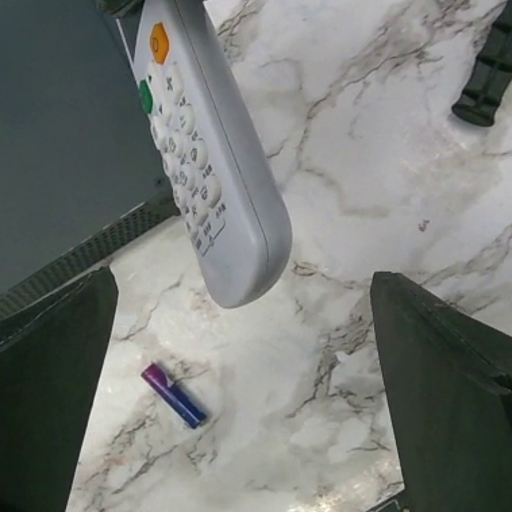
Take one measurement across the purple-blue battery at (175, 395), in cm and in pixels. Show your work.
Actual size ≈ 4.4 cm
Endpoints: (147, 367), (203, 423)
Size in the image = sqrt((203 - 147)^2 + (423 - 367)^2) = 79 px
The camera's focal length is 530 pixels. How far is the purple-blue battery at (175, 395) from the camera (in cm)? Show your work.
Depth = focal length * actual size / size in the image = 530 * 4.4 / 79 = 29.5 cm
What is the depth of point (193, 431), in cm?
29.6
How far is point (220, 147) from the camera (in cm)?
13.7
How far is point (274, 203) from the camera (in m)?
0.136
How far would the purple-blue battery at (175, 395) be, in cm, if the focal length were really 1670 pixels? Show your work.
Depth = focal length * actual size / size in the image = 1670 * 4.4 / 79 = 93.0 cm
